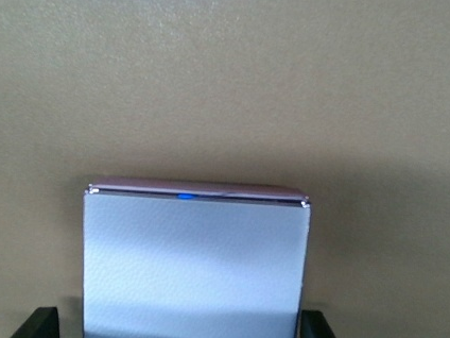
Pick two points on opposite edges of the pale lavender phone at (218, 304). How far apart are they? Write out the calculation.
Real size ≈ 7.1 cm
Edges: (83, 297), (298, 309)
Size in pixels = √((298 − 83)² + (309 − 297)²) = 215 px
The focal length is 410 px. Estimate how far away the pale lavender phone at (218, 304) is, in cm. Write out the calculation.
Distance from the camera = focal length × real size / size in pixels = 410 × 7.1 / 215 = 13.5 cm
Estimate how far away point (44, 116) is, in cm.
14.3
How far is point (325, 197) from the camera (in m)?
0.14
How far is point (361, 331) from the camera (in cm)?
15.5
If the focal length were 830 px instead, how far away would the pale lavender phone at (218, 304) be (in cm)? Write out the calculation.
Distance from the camera = focal length × real size / size in pixels = 830 × 7.1 / 215 = 27.4 cm
